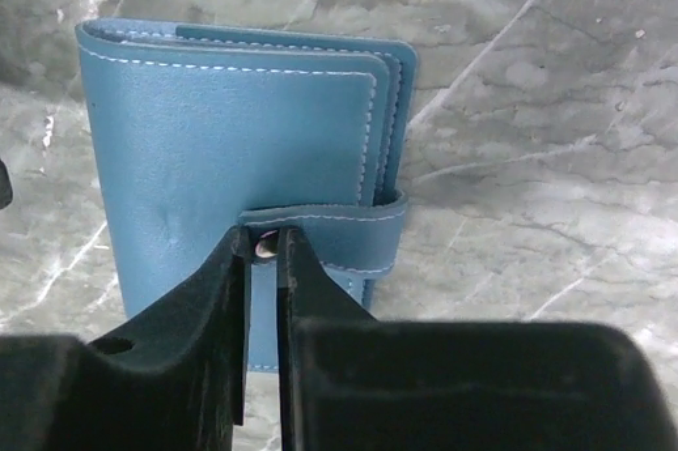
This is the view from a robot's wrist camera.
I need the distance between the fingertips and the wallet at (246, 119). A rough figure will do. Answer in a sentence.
That's about 4cm.
